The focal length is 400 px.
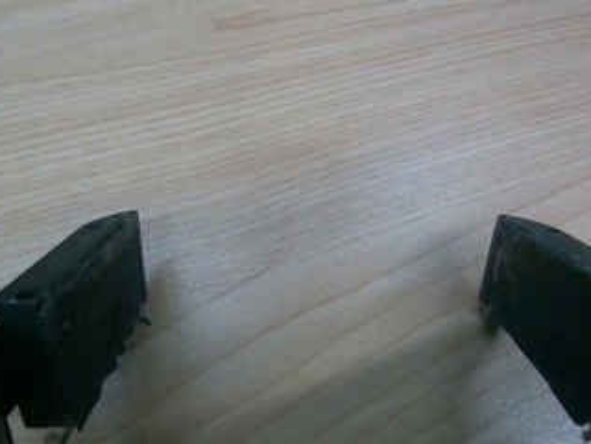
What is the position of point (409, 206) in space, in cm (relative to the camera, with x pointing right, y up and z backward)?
(3.2, 0.4, -11.5)

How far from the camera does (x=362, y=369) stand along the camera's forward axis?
9.6 cm

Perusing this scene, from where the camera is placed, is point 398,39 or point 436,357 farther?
point 398,39

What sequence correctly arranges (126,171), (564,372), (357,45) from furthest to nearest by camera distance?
(357,45), (126,171), (564,372)

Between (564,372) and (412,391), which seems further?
(412,391)

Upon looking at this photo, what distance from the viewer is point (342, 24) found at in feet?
0.475

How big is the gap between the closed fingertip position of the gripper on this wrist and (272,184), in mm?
22

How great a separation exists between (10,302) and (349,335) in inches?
2.81

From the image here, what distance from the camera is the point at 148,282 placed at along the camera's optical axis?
102 millimetres

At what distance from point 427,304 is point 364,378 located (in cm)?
2.5

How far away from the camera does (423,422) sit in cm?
9.1

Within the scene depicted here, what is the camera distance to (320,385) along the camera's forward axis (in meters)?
0.094

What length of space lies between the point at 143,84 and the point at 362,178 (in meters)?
0.078

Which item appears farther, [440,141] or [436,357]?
[440,141]

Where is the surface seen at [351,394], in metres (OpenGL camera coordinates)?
(0.013, -0.040, -0.093)

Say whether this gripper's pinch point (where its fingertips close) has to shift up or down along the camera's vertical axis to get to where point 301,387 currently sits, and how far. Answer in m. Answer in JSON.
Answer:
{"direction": "down", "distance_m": 0.031}

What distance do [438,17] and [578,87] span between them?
5.3cm

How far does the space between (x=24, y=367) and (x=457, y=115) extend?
0.423 feet

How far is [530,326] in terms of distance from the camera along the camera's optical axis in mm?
77

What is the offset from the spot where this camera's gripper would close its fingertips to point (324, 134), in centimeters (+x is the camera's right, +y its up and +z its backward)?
(0.4, 3.5, -1.0)

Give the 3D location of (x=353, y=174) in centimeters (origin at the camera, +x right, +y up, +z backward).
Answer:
(1.7, 1.4, -11.8)

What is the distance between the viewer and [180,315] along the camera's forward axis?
9.9cm

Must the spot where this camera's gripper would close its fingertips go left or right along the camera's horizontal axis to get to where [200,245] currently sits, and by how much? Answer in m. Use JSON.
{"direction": "left", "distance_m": 0.030}

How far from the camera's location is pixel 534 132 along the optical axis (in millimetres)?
128

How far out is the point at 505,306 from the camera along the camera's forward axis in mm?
84

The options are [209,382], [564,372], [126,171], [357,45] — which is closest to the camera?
[564,372]

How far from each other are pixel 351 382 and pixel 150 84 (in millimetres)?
109
